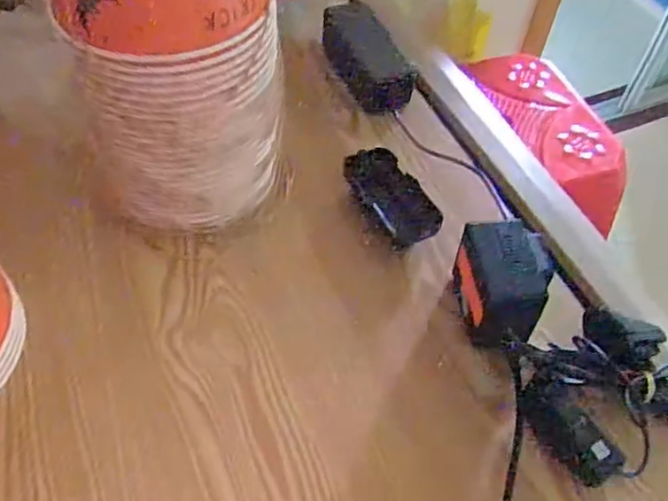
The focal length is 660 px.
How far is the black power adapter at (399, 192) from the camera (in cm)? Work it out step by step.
Opposite edges: (356, 152), (423, 241)
Real span ~ 10.2 cm
Apparent span = sqrt((423 - 356)**2 + (241 - 152)**2) = 111 px
Depth = focal length * real span / apparent span = 660 * 10.2 / 111 = 60.6 cm
